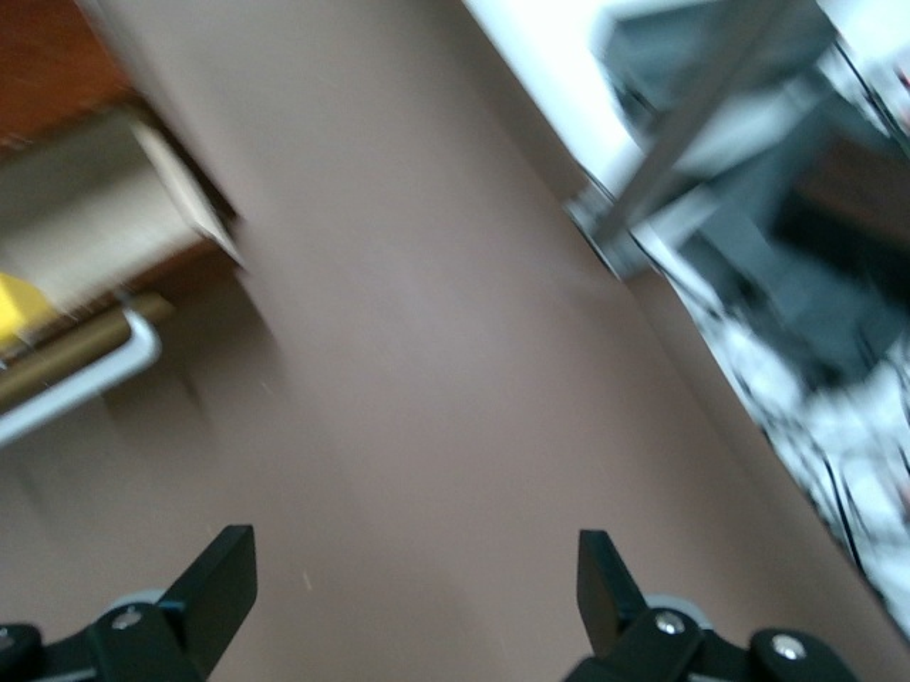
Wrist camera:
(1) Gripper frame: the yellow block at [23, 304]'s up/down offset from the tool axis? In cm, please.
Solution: Just 5.9 centimeters up.
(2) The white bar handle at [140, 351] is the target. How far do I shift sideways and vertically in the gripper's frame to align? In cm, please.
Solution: Move 22.7 centimeters left and 2.4 centimeters up.
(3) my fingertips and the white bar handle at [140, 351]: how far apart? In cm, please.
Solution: I estimate 34.3 centimeters.
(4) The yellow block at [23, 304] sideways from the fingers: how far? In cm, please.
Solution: Close to 33.2 centimeters left.
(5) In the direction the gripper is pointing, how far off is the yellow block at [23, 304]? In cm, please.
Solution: 28.1 centimeters ahead.
